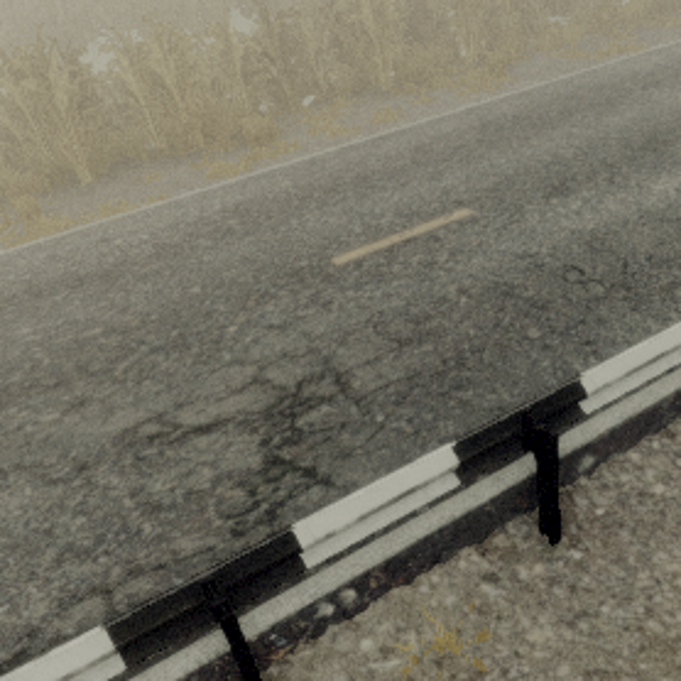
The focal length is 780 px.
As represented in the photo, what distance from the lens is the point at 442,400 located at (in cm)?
601

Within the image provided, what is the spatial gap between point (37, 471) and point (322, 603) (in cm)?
261

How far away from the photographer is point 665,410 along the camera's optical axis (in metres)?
5.59

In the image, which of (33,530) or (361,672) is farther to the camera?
(33,530)

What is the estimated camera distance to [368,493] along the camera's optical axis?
426 cm

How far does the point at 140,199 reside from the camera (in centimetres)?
1173

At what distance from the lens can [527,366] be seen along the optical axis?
6.21 m

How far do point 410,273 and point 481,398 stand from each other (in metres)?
2.19

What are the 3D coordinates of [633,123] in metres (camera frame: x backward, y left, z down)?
(-10.56, -4.00, -2.89)

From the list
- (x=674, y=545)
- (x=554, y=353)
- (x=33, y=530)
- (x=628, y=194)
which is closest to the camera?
(x=674, y=545)

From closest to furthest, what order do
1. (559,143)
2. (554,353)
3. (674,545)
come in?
(674,545) → (554,353) → (559,143)

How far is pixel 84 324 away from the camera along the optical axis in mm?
7993

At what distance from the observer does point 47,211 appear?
467 inches

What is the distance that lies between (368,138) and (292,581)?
8.59m

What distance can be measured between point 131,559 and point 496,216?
541cm

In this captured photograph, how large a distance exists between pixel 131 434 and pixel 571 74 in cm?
1048

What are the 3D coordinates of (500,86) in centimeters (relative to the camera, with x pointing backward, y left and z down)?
(-1380, -284, -427)

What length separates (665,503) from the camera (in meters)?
4.92

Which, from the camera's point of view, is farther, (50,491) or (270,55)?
(270,55)

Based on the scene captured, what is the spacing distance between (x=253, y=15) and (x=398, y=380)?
22.0m

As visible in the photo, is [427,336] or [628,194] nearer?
[427,336]

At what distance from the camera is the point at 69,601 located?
4914mm

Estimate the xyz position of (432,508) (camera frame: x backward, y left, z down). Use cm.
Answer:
(-508, -63, 113)
